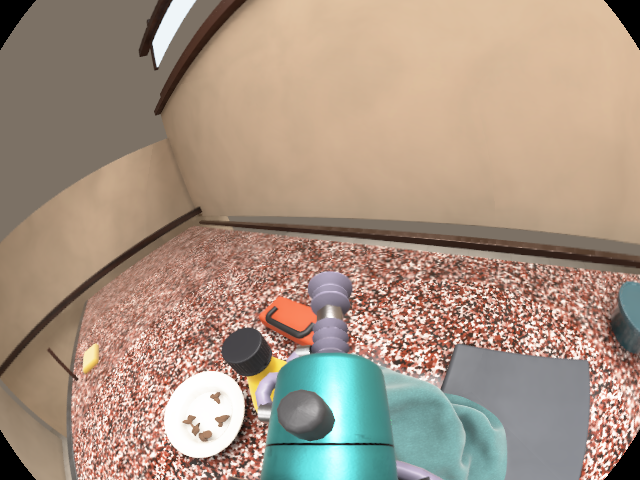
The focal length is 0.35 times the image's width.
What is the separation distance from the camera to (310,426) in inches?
1.41

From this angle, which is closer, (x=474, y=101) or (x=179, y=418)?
(x=179, y=418)

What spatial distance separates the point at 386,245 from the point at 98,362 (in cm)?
225.6

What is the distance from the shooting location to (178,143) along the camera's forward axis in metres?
1.341

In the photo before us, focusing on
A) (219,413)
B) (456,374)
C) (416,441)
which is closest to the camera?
(416,441)

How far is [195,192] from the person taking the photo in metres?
1.538

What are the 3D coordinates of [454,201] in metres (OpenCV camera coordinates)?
(0.370, -0.106, 0.535)

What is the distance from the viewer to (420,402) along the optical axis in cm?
16.0

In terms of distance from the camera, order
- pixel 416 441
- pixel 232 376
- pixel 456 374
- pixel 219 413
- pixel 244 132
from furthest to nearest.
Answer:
pixel 244 132 → pixel 232 376 → pixel 219 413 → pixel 456 374 → pixel 416 441

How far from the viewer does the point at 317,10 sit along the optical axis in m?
0.418

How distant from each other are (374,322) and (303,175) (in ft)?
2.062

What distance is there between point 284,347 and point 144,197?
1.717m

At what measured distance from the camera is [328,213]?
844 millimetres

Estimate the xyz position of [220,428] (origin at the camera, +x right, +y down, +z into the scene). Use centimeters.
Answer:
(-13.7, 25.9, 20.9)

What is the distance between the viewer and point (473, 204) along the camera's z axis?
50.2 centimetres

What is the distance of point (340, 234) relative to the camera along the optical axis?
2.150 ft

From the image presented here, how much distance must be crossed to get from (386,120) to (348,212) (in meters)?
0.349

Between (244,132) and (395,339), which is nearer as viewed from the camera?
(395,339)

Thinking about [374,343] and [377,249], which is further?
[377,249]

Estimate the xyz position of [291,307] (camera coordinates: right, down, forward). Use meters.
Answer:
(-0.050, 0.119, 0.380)

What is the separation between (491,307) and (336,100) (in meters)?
0.647

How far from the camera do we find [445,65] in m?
0.358

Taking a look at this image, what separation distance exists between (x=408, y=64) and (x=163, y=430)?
903 mm
